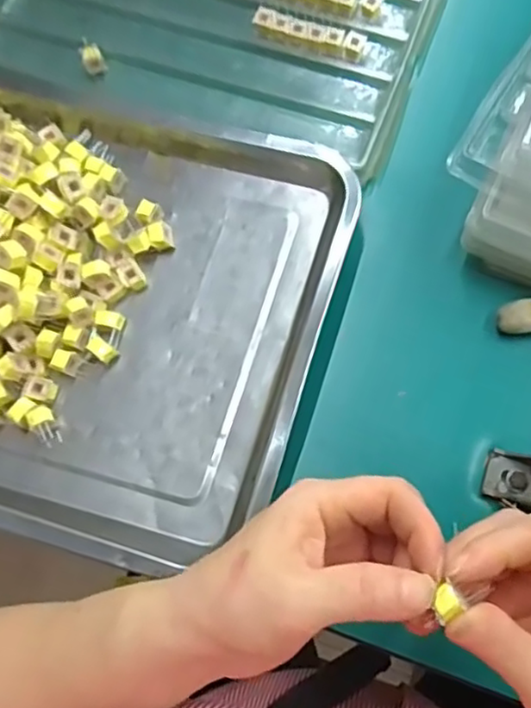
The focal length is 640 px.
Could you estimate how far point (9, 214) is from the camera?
16.81 inches

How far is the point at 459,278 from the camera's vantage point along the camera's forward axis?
16.46 inches

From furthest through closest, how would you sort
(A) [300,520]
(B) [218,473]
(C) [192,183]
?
(C) [192,183], (B) [218,473], (A) [300,520]

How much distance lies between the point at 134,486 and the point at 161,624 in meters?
0.156

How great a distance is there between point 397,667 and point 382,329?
0.868 ft

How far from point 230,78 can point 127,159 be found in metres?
0.101

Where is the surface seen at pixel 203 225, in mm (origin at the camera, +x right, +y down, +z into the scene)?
(-40, -87, 448)

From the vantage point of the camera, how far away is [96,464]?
16.34 inches

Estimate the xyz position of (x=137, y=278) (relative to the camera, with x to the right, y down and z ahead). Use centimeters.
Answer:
(-8.2, -4.9, 43.7)

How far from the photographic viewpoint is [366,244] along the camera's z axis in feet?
1.426

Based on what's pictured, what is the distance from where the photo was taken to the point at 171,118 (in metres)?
0.485

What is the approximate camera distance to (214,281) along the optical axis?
0.436 m

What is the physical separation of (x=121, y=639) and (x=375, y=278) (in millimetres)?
266

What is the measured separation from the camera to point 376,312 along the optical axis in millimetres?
418

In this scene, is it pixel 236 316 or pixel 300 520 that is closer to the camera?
pixel 300 520

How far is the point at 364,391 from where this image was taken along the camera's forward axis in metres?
0.402

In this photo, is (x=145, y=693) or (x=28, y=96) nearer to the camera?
(x=145, y=693)

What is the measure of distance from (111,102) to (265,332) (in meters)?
0.219

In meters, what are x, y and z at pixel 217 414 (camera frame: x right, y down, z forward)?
(-0.028, 0.038, 0.407)

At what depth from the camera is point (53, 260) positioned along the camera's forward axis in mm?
430

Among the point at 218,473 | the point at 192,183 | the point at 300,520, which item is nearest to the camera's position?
the point at 300,520

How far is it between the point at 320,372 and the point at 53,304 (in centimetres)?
17.3

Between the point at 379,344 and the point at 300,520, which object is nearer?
the point at 300,520
